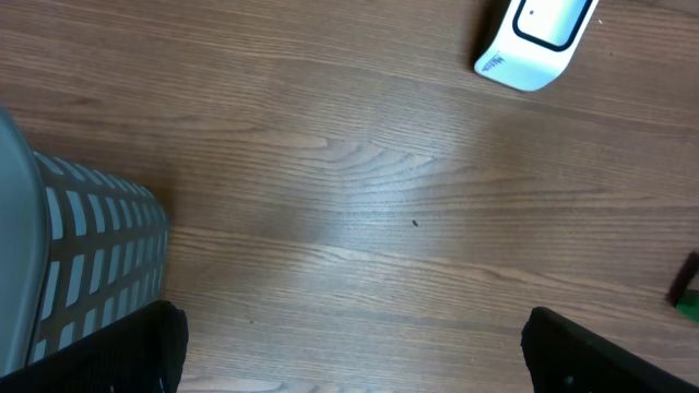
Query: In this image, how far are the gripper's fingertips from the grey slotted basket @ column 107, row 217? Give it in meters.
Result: around 0.199 meters
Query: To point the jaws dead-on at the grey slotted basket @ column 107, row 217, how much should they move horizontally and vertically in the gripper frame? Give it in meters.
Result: 0.153 meters left; 0.036 meters down
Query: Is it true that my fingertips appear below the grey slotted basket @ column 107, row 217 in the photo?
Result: yes
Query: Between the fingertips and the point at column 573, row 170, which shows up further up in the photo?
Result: the point at column 573, row 170
